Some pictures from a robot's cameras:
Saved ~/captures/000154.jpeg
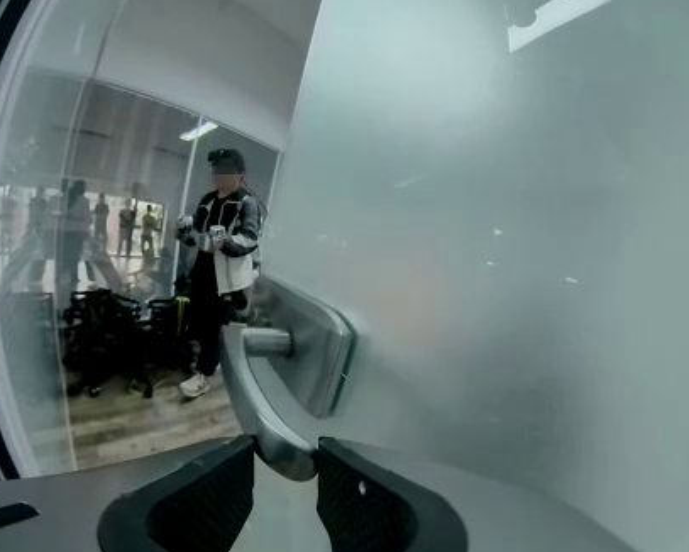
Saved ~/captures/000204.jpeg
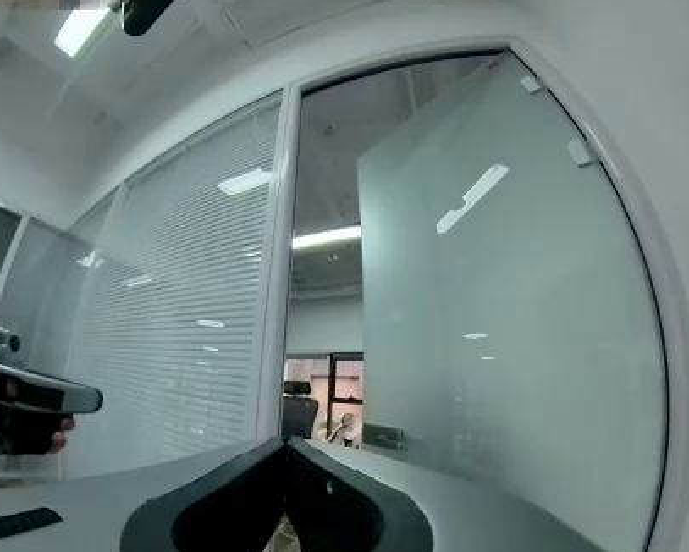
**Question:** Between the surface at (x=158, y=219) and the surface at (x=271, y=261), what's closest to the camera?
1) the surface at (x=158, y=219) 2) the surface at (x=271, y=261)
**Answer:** 2

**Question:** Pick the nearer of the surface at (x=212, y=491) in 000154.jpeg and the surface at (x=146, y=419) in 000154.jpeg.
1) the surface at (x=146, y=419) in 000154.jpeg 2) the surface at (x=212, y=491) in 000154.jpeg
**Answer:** 2

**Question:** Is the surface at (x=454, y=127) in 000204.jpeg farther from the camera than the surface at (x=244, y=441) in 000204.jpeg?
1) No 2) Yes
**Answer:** 2

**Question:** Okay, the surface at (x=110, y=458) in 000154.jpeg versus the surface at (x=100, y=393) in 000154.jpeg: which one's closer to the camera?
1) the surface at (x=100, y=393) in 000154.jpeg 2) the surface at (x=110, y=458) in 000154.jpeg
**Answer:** 2

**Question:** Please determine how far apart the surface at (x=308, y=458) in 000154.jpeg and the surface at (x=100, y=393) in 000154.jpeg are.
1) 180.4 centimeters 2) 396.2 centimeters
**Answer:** 1

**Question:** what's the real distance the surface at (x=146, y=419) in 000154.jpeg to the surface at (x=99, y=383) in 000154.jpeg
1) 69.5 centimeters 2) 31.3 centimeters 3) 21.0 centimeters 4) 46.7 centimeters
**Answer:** 4

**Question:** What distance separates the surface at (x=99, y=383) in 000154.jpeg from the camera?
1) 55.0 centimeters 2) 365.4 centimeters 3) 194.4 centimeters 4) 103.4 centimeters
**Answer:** 4

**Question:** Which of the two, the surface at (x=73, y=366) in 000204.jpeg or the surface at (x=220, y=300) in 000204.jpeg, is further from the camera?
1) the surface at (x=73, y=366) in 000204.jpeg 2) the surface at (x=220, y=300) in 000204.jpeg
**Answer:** 1

